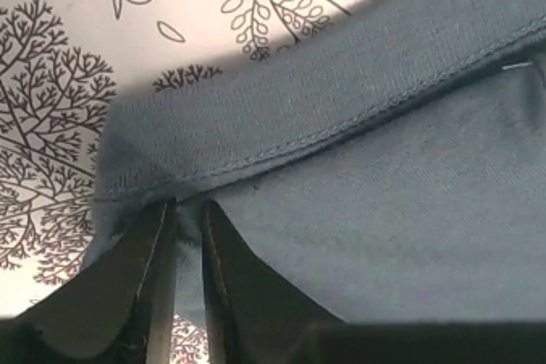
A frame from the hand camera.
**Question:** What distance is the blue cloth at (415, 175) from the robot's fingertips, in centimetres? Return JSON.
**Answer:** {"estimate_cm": 5.3}

